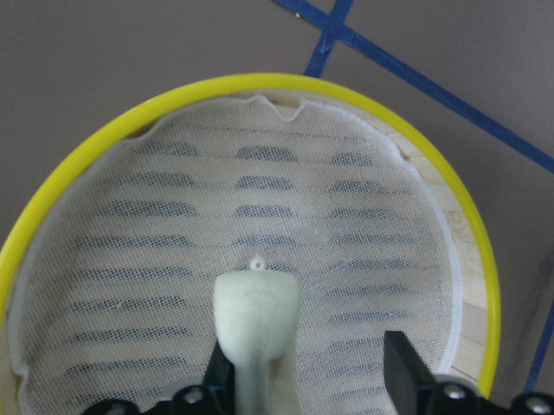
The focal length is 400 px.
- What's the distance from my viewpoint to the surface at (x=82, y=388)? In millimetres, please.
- Around 180 millimetres
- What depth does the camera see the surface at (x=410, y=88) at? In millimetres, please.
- Around 250 millimetres
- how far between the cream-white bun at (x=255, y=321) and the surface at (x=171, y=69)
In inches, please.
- Around 5.4 inches
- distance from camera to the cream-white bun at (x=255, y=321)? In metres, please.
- Around 0.139 metres
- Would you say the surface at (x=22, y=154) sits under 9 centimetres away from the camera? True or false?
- False
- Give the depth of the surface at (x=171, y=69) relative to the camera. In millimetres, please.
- Around 205 millimetres
